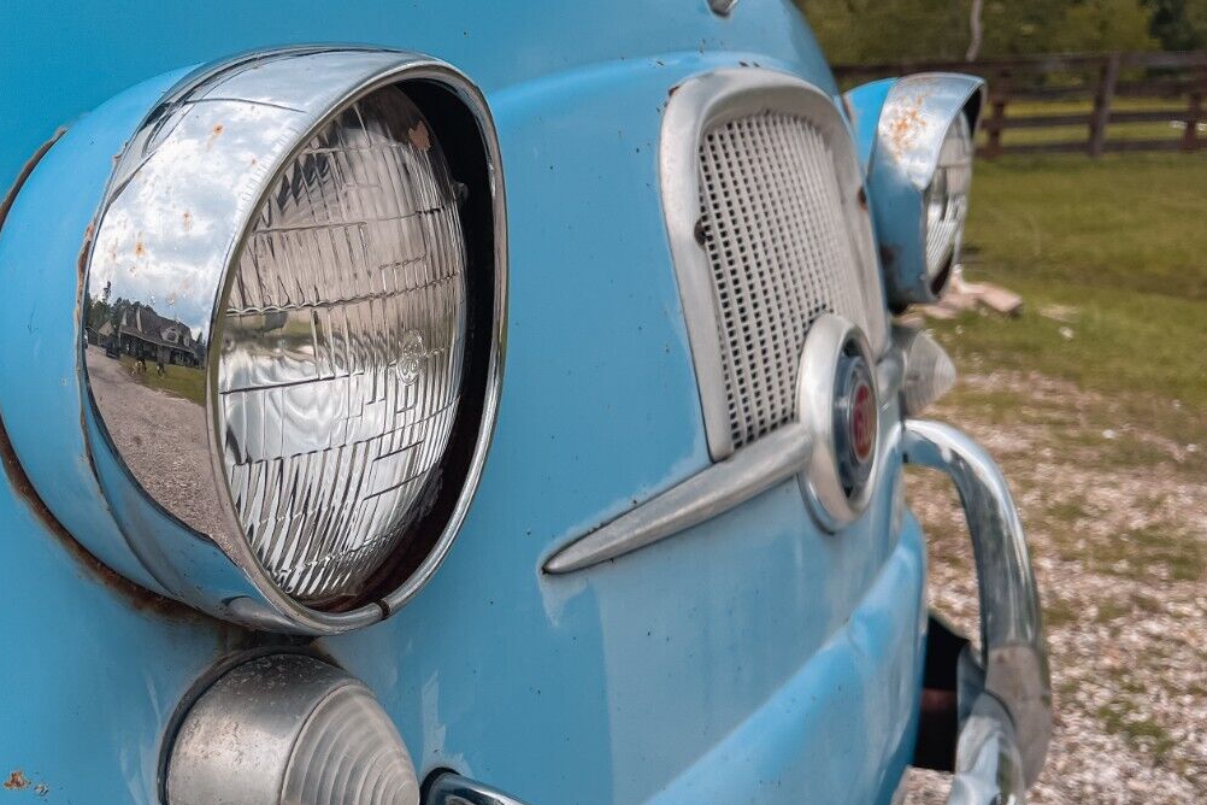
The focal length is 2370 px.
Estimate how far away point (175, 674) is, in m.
0.880
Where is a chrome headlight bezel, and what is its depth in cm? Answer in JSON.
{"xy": [193, 272], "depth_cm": 77.3}
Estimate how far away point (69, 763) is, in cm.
85.0
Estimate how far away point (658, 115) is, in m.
1.147
